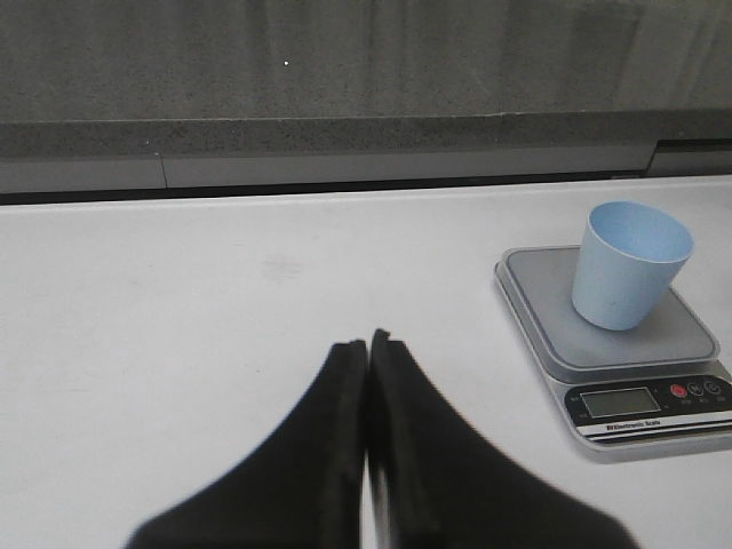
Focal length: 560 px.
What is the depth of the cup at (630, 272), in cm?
43.8
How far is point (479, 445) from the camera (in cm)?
7.8
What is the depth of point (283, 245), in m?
0.574
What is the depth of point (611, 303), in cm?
43.0
